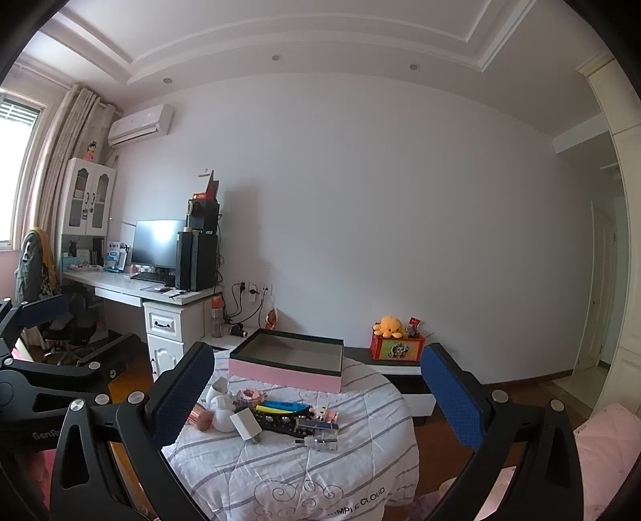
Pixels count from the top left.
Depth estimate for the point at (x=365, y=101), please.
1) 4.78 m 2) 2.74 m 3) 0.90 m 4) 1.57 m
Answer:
4) 1.57 m
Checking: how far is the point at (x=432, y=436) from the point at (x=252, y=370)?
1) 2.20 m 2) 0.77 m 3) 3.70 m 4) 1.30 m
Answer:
4) 1.30 m
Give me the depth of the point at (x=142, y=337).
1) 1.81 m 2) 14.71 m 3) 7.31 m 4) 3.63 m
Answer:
1) 1.81 m
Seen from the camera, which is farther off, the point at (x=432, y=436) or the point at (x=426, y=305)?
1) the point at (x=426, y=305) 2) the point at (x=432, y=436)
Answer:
1) the point at (x=426, y=305)
